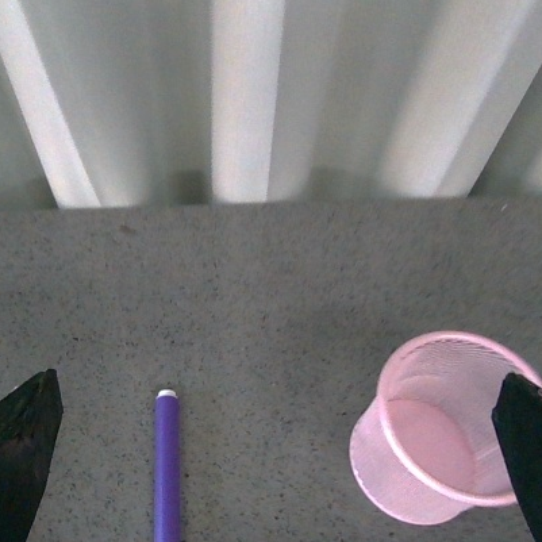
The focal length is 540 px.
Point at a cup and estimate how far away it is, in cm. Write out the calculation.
Position in the image: (423, 415)
Edges: (420, 523), (467, 332)
Size in the image = √((467 − 420)² + (523 − 332)²) = 197 px
Real size ≈ 11.4 cm
Depth = focal length × real size / size in the image = 540 × 11.4 / 197 = 31.2 cm
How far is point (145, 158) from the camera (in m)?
0.455
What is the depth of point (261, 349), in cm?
39.7
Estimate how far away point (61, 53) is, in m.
0.345
